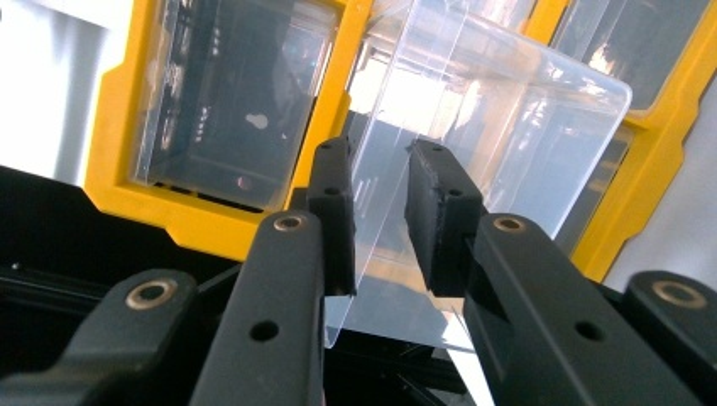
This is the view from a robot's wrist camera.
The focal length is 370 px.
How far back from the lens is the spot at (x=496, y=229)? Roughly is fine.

The depth of the spot at (x=496, y=229) is 8 cm.

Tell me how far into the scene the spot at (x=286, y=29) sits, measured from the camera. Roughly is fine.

The depth of the spot at (x=286, y=29) is 19 cm.

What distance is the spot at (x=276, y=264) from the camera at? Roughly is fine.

The z-distance from the camera to the spot at (x=276, y=264) is 7 cm.

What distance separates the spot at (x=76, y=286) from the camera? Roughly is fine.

The spot at (x=76, y=286) sits 106 cm from the camera.

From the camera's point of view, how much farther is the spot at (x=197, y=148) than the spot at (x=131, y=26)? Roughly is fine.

The distance from the camera to the spot at (x=197, y=148) exceeds that to the spot at (x=131, y=26) by 3 cm.

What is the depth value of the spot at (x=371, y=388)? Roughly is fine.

The z-distance from the camera to the spot at (x=371, y=388) is 127 cm.

